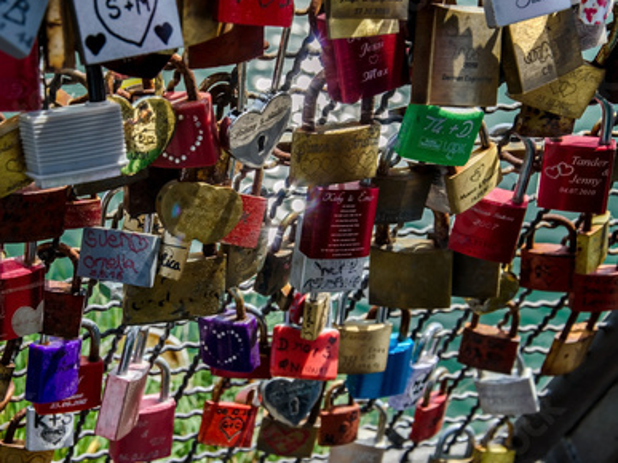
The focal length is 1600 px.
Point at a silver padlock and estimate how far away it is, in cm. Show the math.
Location: (508, 391)
Edge pixels: (476, 390), (537, 391)
Apparent size = sqrt((537 - 476)^2 + (391 - 390)^2) = 61 px
Actual size: about 3.6 cm
Depth = focal length * actual size / apparent size = 1600 * 3.6 / 61 = 94.4 cm
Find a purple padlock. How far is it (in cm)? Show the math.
Location: (230, 339)
Edge pixels: (229, 369), (233, 289)
Apparent size = sqrt((233 - 229)^2 + (369 - 289)^2) = 80 px
Actual size: about 4.1 cm
Depth = focal length * actual size / apparent size = 1600 * 4.1 / 80 = 82.0 cm
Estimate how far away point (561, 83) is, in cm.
78.6
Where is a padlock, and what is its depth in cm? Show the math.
Location: (495, 219)
Edge pixels: (470, 256), (534, 144)
Apparent size = sqrt((534 - 470)^2 + (256 - 144)^2) = 129 px
Actual size: about 6.6 cm
Depth = focal length * actual size / apparent size = 1600 * 6.6 / 129 = 81.9 cm
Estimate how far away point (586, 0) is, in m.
0.766
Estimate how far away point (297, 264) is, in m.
0.794
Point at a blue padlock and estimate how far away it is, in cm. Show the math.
Location: (392, 368)
Edge pixels: (368, 398), (409, 312)
Apparent size = sqrt((409 - 368)^2 + (398 - 312)^2) = 95 px
Actual size: about 5.3 cm
Depth = focal length * actual size / apparent size = 1600 * 5.3 / 95 = 89.3 cm
